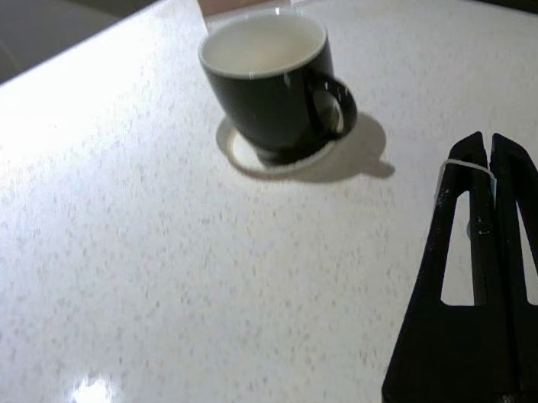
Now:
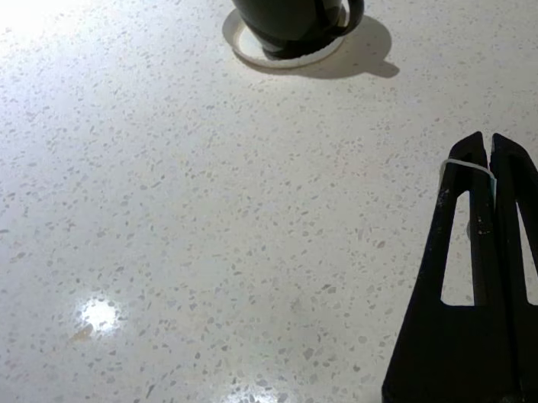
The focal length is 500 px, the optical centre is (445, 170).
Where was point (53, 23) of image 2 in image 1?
[45, 137]
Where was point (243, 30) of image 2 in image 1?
[236, 137]
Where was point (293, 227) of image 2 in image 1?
[294, 352]
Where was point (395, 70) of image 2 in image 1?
[391, 169]
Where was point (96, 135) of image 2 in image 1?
[89, 259]
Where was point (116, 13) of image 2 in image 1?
[109, 122]
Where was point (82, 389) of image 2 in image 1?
out of view
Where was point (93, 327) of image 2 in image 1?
out of view
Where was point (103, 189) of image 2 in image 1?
[96, 321]
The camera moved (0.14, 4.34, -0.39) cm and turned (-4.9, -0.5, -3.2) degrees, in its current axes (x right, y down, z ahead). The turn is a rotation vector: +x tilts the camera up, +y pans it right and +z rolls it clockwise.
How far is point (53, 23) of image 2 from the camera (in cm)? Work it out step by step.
Match in image 1: (45, 137)
Lens distortion: small
Without the rotation = (45, 137) rotated by (4.9, 0.5, 3.2) degrees = (51, 72)
Shift in y = 72 - 23 = 49 px
Pixels from centre = 72 - 170 = -98 px
Depth = (focal length * move down - pixels from centre * move ahead) / shift = (500 * 4.34 - (-98) * (-0.39)) / 49 = (2170 - 38.22) / 49 = 2131.78 / 49 = 43.5 cm
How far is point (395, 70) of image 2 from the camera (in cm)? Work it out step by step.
Match in image 1: (391, 169)
Lens distortion: small
Without the rotation = (391, 169) rotated by (4.9, 0.5, 3.2) degrees = (397, 123)
Shift in y = 123 - 70 = 53 px
Pixels from centre = 123 - 170 = -47 px
Depth = (focal length * move down - pixels from centre * move ahead) / shift = (500 * 4.34 - (-47) * (-0.39)) / 53 = (2170 - 18.33) / 53 = 2151.67 / 53 = 40.6 cm
